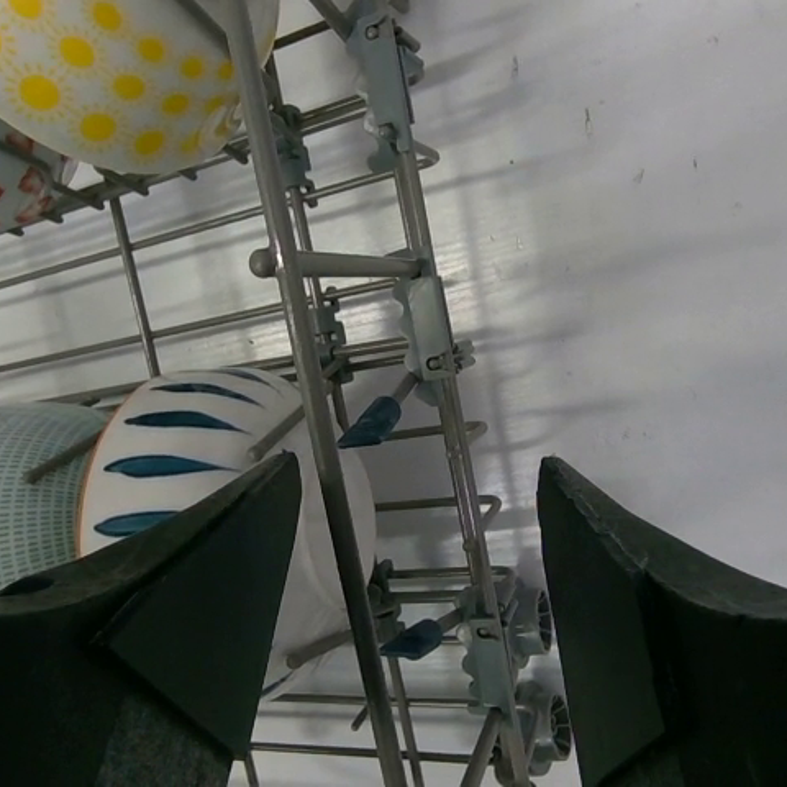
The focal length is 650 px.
[INFO] sideways alignment to the yellow-dotted bowl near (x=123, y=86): Left 8 cm
[INFO] fingertip plane to the yellow-dotted bowl: 9 cm
